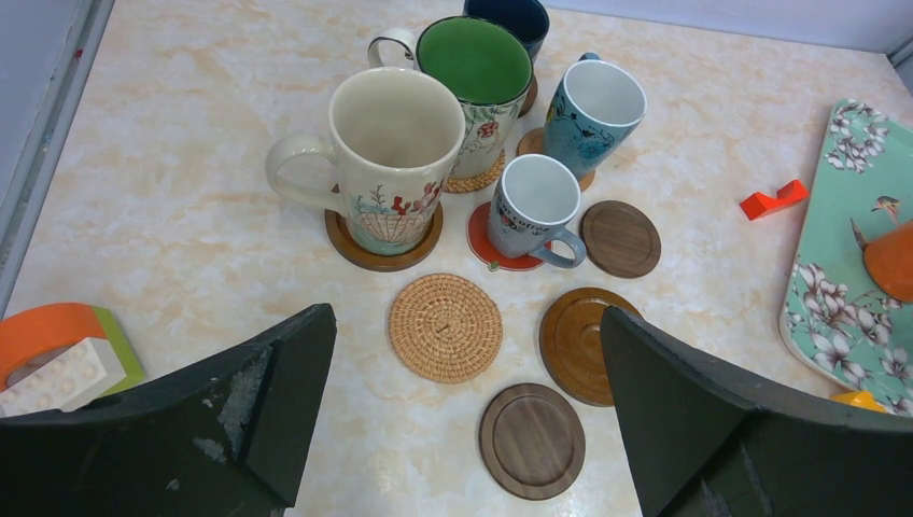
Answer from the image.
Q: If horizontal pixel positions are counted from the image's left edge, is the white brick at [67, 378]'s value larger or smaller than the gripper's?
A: Smaller.
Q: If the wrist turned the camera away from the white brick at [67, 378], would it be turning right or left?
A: Right.
